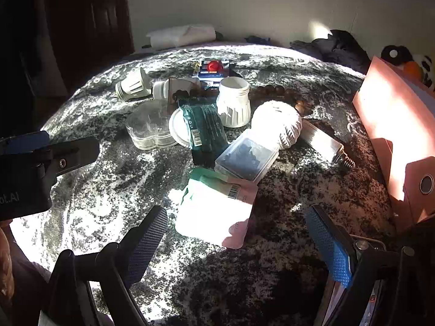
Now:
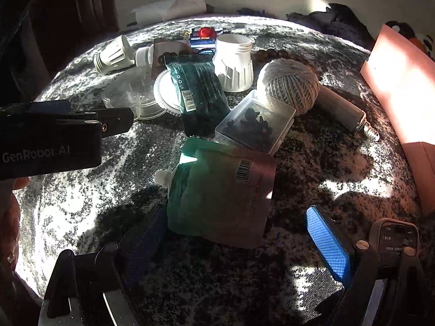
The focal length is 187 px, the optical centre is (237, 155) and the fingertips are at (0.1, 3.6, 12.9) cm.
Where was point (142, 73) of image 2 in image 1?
[159, 106]
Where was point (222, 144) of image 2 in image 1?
[220, 173]
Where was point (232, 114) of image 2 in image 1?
[229, 149]
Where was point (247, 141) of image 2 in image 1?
[238, 171]
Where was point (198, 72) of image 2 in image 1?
[204, 114]
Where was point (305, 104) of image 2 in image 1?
[288, 140]
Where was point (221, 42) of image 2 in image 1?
[224, 86]
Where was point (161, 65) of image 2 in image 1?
[175, 102]
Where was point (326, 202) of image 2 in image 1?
[298, 219]
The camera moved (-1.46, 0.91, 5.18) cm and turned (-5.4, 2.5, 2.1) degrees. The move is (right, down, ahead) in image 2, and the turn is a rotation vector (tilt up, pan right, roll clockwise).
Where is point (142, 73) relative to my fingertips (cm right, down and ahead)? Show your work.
Same point in image 1: (159, 106)
Lens distortion: too large to triangulate
Depth ≈ 20.2 cm
Right of the camera ≈ -12.2 cm
Down from the camera ≈ -10.6 cm
From the fingertips = (right, down, depth) − fingertips = (-12.2, -10.6, 20.2) − (0.1, 3.6, 12.9) = (-12.3, -14.2, 7.3) cm
Between the fingers? no
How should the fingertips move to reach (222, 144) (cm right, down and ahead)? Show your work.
Same point in image 1: (220, 173)
Lens distortion: small
Corrected for the turn = (220, 173) rotated by (5.4, -2.5, -2.1) degrees = (212, 156)
Disparity in y = 156 − 144 = 12 px
Pixels from centre = 156 − 155 = 1 px
Depth = (focal length × move down − pixels from centre × move ahead) ÷ disparity = (187 × 0.91 − 1 × 5.18) ÷ 12 = (170.17 − 5.18) ÷ 12 = 164.99 ÷ 12 = 13.7 cm
Right of the camera = (x − centre x) × depth ÷ focal length = (222 − 237) × 13.7 ÷ 187 = -1.1 cm
Down from the camera = (y − centre y) × depth ÷ focal length = (144 − 155) × 13.7 ÷ 187 = -0.8 cm
From the fingertips = (right, down, depth) − fingertips = (-1.1, -0.8, 13.7) − (0.1, 3.6, 12.9) = (-1.2, -4.4, 0.8) cm
Between the fingers? no
